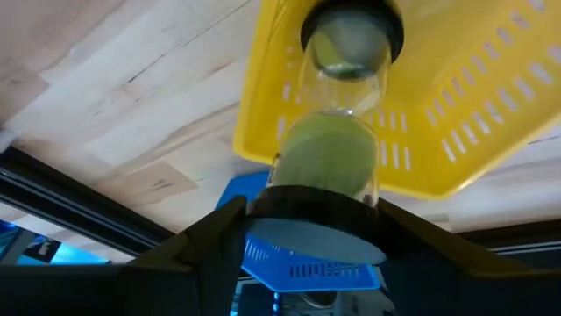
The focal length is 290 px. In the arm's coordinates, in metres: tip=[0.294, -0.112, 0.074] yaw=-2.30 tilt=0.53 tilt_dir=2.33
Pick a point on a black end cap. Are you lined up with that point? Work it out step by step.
Black end cap: pixel (314, 205)
Going straight down, the gripper lands at: (307, 76)
Gap right in the image ≈ -0.001 m
Gap up in the image ≈ 0.030 m (measured in the arm's xy plane; from this camera angle, the point appears below the landing spot)
Image right, in the arm's axes = (cos(yaw), sin(yaw)) = (cos(-2.30), sin(-2.30)) = (-0.666, -0.746)
Image up, in the arm's axes = (-sin(yaw), cos(yaw)) = (0.746, -0.666)
Move = gap right × image right + gap up × image up = -0.001 × (-0.666, -0.746) + 0.030 × (0.746, -0.666) = (0.023, -0.019) m
Goal = tip + move = (0.294, -0.112) + (0.023, -0.019) = (0.317, -0.131) m
Distance to move = √(0.023² + (-0.019)²) = 0.030 m
Lined up (within 0.02 m)? 0.030 ≥ 0.02, so no
